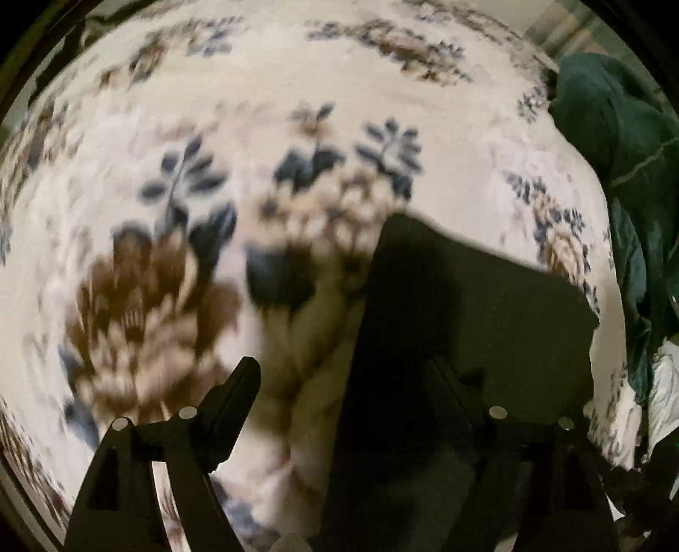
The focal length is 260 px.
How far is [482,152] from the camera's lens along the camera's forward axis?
0.215 metres

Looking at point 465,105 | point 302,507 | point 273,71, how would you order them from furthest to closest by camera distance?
point 465,105 > point 273,71 > point 302,507

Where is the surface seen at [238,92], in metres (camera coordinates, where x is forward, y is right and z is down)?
(0.162, -0.089, -0.169)

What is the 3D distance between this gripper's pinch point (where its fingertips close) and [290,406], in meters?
0.045

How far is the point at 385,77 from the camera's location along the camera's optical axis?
0.672 feet

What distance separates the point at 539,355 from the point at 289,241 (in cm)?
22.5

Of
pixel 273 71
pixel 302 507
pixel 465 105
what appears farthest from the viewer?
pixel 465 105

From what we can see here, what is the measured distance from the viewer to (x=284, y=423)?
13.5 centimetres

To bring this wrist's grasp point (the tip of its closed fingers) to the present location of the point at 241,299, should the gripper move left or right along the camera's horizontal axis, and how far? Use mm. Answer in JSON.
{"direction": "left", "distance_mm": 57}

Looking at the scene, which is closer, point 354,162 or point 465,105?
point 354,162

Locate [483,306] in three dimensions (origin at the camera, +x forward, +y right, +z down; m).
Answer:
(0.179, 0.109, 0.013)

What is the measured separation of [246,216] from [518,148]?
326 mm

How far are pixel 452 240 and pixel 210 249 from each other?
0.171m

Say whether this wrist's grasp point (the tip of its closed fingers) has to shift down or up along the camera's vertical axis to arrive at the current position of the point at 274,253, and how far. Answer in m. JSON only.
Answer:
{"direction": "up", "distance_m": 0.056}

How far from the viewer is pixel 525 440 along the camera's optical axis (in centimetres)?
5.2

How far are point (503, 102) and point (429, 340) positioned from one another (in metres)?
0.379

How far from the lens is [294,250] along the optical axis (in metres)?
0.154

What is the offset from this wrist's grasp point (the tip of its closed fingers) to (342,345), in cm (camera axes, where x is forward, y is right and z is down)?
(2.4, 0.0, -0.1)

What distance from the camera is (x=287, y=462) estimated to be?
0.128 meters

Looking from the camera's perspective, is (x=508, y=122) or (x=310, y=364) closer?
(x=310, y=364)

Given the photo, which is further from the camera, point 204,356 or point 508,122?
point 508,122

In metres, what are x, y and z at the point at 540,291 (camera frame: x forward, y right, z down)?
(0.196, 0.189, 0.002)

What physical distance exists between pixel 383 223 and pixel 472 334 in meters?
0.103

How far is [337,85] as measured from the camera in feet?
0.613

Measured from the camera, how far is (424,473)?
0.135 metres

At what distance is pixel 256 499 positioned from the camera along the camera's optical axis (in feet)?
0.372

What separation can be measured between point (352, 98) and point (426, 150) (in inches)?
3.21
